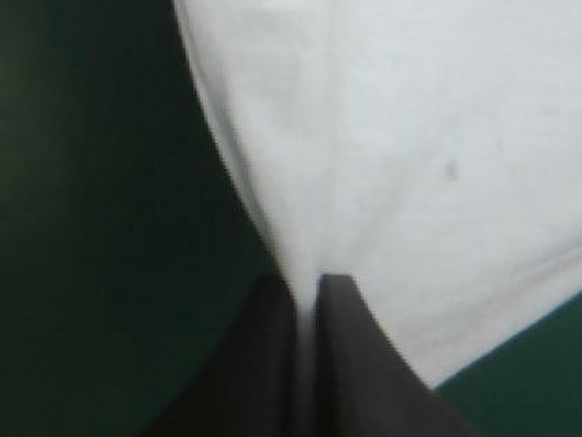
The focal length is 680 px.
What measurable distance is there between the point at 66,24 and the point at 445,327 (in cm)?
13.0

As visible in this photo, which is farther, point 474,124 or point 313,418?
point 474,124

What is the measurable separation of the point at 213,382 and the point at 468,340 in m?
0.137

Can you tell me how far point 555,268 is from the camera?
202 millimetres

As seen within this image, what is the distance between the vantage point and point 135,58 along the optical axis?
16.3 cm

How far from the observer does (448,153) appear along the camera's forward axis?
0.598ft

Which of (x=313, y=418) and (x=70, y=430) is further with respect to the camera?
(x=70, y=430)

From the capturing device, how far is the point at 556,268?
0.663 ft

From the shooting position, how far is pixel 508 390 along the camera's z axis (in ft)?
0.718

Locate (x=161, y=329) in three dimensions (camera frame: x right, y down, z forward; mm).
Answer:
(-36, 31, 196)

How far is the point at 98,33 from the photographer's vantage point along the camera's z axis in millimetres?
160

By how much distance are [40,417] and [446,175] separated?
134 mm

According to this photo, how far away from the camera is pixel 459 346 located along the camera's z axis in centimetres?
20.5

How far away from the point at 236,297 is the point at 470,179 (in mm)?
73

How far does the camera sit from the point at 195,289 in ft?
0.631

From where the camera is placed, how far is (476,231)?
189 mm

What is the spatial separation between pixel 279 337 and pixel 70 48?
0.330ft

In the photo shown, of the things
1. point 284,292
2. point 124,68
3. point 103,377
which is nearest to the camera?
point 284,292

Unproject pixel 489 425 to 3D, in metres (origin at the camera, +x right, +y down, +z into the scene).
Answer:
(0.063, 0.065, 0.224)

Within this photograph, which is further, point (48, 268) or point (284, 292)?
point (48, 268)

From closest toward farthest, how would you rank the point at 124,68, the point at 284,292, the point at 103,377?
1. the point at 284,292
2. the point at 124,68
3. the point at 103,377

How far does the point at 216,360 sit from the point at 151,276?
0.338 ft

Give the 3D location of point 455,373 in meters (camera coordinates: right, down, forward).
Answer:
(0.050, 0.046, 0.212)
